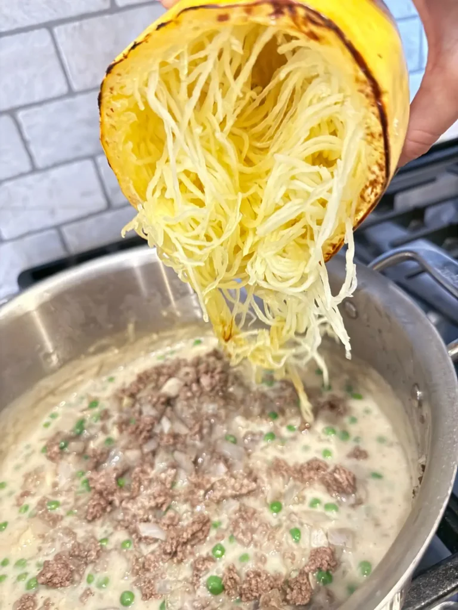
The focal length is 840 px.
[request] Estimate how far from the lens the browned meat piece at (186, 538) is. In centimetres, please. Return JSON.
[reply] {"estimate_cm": 41.0}
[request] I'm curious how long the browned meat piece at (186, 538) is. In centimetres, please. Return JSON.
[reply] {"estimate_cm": 2.9}
